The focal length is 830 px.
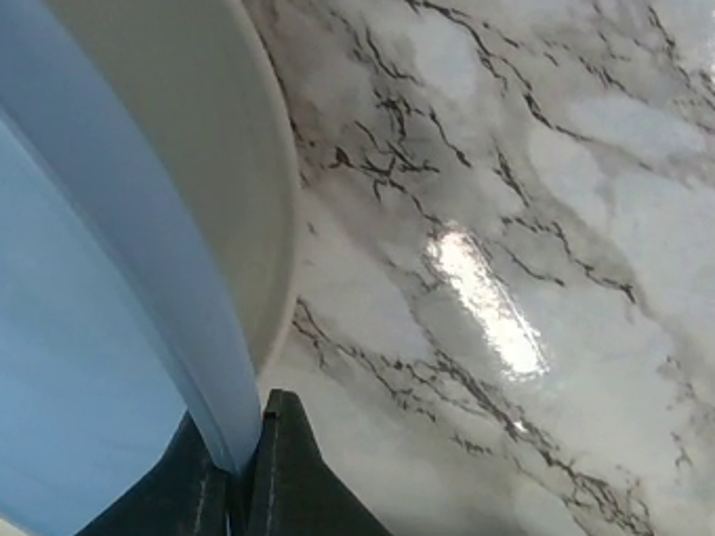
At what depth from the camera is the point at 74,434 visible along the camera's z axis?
0.607 ft

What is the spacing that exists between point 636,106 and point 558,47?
0.070ft

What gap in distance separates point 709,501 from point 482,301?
0.273 feet

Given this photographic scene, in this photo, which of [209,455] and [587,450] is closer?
[209,455]

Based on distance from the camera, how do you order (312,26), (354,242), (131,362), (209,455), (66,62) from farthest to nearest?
(354,242) > (312,26) > (131,362) > (209,455) > (66,62)

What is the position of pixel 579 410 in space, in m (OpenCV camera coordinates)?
(0.059, 0.038, 0.224)

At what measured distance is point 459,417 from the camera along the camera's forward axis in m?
0.234

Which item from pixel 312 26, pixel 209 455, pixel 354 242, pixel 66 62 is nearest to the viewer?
pixel 66 62

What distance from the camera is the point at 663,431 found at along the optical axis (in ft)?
0.725

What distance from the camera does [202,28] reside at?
19.2 centimetres

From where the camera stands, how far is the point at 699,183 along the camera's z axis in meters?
0.190

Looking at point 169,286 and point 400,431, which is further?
point 400,431

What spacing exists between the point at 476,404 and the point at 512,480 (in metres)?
0.027

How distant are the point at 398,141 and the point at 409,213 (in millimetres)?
19

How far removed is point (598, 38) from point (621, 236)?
4.6 cm

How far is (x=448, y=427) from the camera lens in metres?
0.237

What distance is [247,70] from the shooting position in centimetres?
19.3

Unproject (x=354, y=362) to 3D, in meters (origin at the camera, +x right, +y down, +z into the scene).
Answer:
(-0.001, 0.027, 0.235)

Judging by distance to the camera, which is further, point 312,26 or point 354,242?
point 354,242

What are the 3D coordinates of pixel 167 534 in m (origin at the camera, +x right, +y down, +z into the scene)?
(-0.019, 0.027, 0.081)

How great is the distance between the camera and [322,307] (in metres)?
0.229

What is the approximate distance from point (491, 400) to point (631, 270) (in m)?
0.053

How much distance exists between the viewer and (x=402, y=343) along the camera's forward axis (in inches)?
8.97
